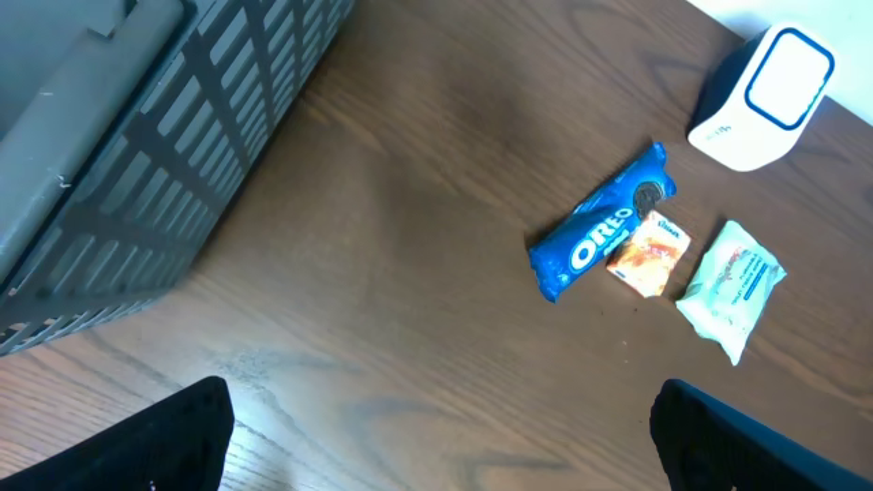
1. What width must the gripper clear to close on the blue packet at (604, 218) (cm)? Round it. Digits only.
5
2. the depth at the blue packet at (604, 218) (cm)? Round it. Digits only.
41
